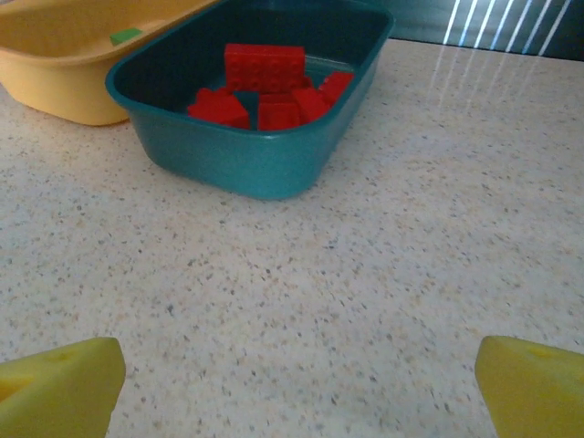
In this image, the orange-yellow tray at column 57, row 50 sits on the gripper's left.
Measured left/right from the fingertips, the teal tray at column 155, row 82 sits 4.4 in to the left.
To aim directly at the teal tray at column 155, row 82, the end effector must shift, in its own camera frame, up.
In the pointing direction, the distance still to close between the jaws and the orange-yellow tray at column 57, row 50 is 13.4 in.
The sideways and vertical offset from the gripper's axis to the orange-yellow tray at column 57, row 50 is 9.8 in to the left and 2.8 in up.
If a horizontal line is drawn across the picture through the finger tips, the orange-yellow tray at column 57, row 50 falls above it.
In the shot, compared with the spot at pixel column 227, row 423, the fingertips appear higher.
